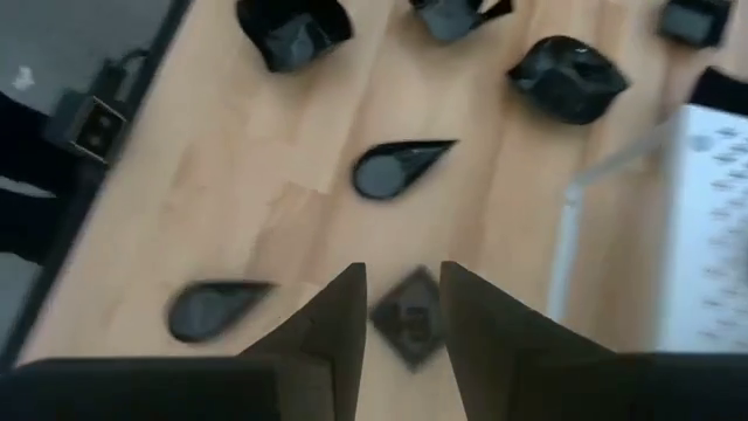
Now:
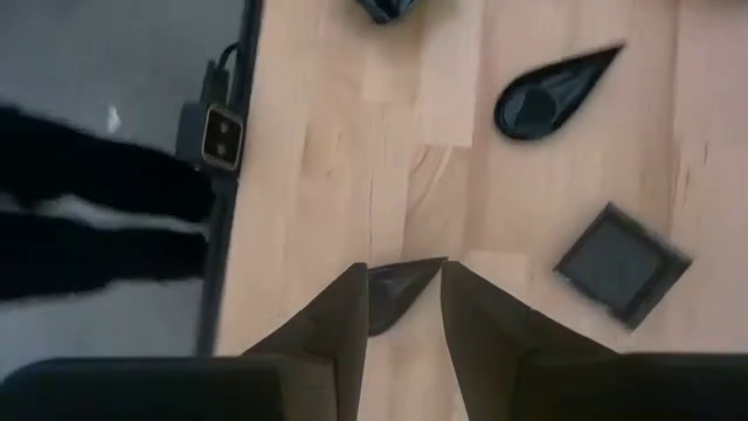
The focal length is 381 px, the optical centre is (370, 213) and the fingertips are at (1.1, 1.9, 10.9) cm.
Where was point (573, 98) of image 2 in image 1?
[411, 173]
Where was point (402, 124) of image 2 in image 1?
[275, 160]
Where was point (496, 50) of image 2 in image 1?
[366, 120]
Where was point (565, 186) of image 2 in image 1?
[393, 244]
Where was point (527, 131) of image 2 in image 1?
[374, 191]
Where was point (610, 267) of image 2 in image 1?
[413, 319]
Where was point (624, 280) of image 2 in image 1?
[420, 332]
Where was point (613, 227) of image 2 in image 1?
[421, 286]
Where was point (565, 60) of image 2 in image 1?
[416, 141]
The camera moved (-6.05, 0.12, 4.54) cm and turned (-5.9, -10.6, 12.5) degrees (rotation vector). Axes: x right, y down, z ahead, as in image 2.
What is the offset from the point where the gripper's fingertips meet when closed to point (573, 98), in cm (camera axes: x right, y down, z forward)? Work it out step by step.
Same point in image 1: (411, 173)
Lens distortion: small
With the camera's turn undone = (411, 173) rotated by (5.9, 10.6, -12.5) degrees = (471, 114)
Parallax in x = 471 - 573 = -102 px
Pixels from centre = 471 - 370 = 101 px
Depth = (focal length · move right - pixels from centre · move ahead) / parallax = (381 · (-6.05) - 101 · 4.54) / (-102) = (-2305.05 - 458.54) / (-102) = -2763.59 / (-102) = 27.1 cm
Right of the camera ≈ 14.6 cm
Down from the camera ≈ -8.2 cm
From the fingertips = (right, down, depth) - fingertips = (14.6, -8.2, 27.1) - (1.1, 1.9, 10.9) = (13.5, -10.1, 16.2) cm
Between the fingers? no
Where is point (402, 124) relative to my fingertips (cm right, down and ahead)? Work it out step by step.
Same point in image 1: (275, 160)
Lens distortion: small
With the camera's turn undone = (275, 160) rotated by (5.9, 10.6, -12.5) degrees = (333, 136)
Parallax in x = 333 - 402 = -69 px
Pixels from centre = 333 - 370 = -37 px
Depth = (focal length · move right - pixels from centre · move ahead) / parallax = (381 · (-6.05) - (-37) · 4.54) / (-69) = (-2305.05 - (-167.98)) / (-69) = -2137.07 / (-69) = 31.0 cm
Right of the camera = (x - centre x) · depth / focal length = (402 - 370) · 31.0 / 381 = 2.6 cm
Down from the camera = (y - centre y) · depth / focal length = (124 - 213) · 31.0 / 381 = -7.2 cm
From the fingertips = (right, down, depth) - fingertips = (2.6, -7.2, 31.0) - (1.1, 1.9, 10.9) = (1.5, -9.1, 20.1) cm
Between the fingers? no
